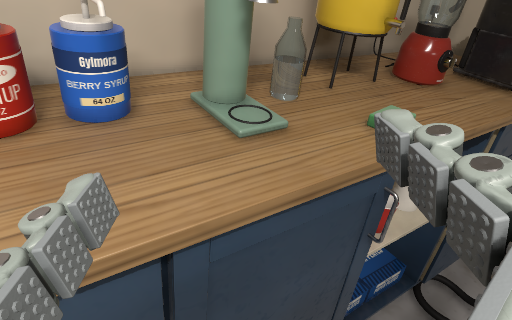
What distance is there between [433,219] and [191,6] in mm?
977

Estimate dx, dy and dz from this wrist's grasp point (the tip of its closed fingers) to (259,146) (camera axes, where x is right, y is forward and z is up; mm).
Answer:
(14, 527, 29)

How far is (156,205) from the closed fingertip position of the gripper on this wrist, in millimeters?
377

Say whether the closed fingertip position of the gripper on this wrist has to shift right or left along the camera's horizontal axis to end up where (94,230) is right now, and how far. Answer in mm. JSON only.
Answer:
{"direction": "left", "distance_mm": 56}

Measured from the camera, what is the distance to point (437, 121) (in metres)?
0.887

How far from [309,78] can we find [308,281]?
61.4 cm

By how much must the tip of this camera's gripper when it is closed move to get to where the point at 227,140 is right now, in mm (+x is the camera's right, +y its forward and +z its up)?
(-49, 535, 41)

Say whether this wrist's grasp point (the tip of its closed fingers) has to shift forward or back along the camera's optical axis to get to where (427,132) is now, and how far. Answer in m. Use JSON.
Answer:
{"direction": "back", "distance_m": 0.034}

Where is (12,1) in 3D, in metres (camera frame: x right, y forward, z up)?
(-0.513, 0.731, 0.334)

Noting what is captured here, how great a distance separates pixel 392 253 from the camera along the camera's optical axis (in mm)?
1518

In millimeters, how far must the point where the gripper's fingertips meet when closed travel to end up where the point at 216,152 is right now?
495

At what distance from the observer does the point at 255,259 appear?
24.68 inches

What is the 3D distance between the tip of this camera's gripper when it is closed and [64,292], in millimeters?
78

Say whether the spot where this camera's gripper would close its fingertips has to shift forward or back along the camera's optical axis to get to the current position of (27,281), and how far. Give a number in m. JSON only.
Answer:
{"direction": "back", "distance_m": 0.052}

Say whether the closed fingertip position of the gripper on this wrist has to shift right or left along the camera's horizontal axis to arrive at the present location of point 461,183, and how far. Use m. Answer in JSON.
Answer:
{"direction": "right", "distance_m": 0.061}

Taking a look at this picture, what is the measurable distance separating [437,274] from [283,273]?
122.7 centimetres

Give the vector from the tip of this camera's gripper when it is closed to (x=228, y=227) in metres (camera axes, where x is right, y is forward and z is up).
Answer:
(-0.034, 0.362, -0.097)

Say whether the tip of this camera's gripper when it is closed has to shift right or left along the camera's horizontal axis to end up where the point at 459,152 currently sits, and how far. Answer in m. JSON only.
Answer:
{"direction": "right", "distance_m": 0.073}

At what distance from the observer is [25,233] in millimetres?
118

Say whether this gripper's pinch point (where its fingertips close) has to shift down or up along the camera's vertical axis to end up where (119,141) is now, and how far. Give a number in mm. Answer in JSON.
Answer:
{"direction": "up", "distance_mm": 36}
